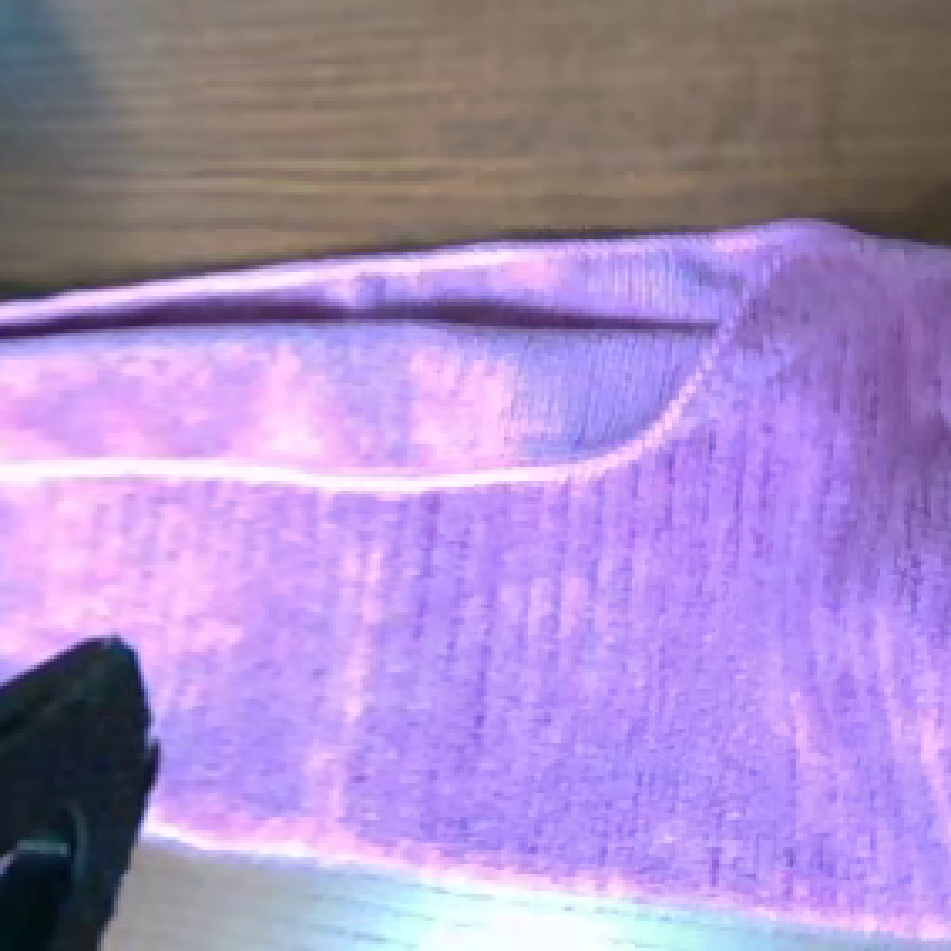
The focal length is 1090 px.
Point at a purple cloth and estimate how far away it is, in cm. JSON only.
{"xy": [519, 515], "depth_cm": 23.5}
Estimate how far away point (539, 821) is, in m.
0.22
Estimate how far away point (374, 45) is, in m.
0.28
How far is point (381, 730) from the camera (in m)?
0.23
